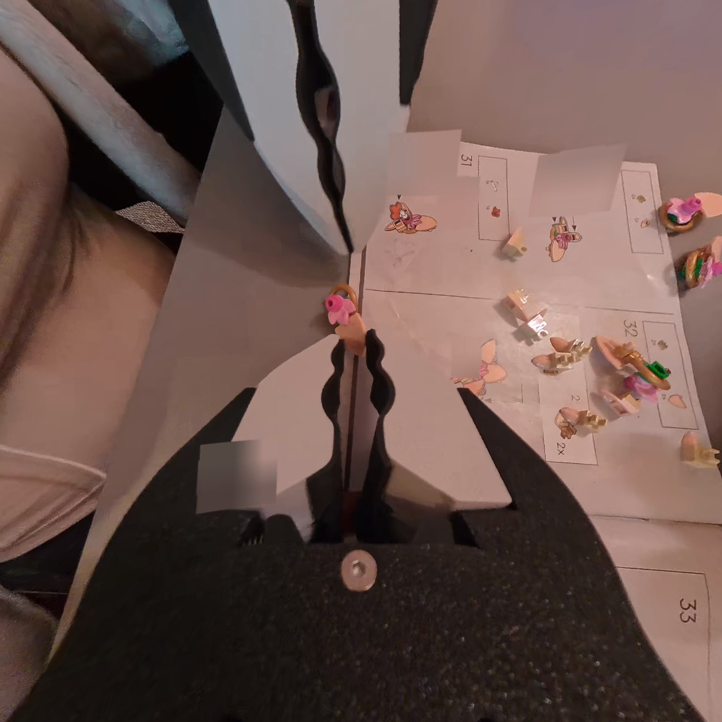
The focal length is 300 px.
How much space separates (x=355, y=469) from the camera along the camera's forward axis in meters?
0.136

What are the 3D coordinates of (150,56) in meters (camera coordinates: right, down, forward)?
(-0.135, -0.195, 0.193)

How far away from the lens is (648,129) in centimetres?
19.0

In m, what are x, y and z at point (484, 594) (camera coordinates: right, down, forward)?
(0.019, 0.036, 0.047)

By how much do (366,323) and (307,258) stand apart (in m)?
0.048

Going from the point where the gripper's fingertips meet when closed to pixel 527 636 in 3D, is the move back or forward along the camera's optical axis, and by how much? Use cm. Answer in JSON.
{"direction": "back", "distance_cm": 10.1}

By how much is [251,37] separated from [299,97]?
2.1 centimetres

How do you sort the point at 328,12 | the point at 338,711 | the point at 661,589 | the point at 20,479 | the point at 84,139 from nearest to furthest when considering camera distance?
the point at 338,711
the point at 328,12
the point at 661,589
the point at 20,479
the point at 84,139

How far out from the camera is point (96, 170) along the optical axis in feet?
0.750

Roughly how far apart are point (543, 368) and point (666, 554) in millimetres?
91

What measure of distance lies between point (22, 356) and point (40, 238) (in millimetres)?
61

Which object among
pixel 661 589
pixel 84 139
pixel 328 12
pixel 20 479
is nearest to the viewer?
pixel 328 12

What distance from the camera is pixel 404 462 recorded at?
0.071m

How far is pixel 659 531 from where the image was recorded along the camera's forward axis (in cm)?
13.4

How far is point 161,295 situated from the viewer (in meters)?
0.216

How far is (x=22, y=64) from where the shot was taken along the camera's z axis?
0.142 m

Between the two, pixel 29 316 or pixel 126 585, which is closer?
pixel 126 585

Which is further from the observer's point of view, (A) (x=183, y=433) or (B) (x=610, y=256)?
(B) (x=610, y=256)

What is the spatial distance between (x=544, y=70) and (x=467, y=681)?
11.84 inches

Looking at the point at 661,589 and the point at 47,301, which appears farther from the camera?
the point at 47,301

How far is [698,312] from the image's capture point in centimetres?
16.2

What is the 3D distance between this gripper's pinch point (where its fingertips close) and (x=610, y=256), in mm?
149

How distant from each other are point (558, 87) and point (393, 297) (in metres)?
0.185

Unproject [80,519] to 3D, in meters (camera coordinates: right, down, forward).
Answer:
(-0.180, 0.101, 0.194)

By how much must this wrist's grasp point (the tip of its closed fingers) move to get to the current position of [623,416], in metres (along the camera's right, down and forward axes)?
(0.127, 0.037, 0.002)

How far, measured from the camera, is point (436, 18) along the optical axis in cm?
20.6

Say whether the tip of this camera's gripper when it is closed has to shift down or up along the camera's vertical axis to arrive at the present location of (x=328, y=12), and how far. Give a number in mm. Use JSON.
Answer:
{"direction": "up", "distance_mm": 97}
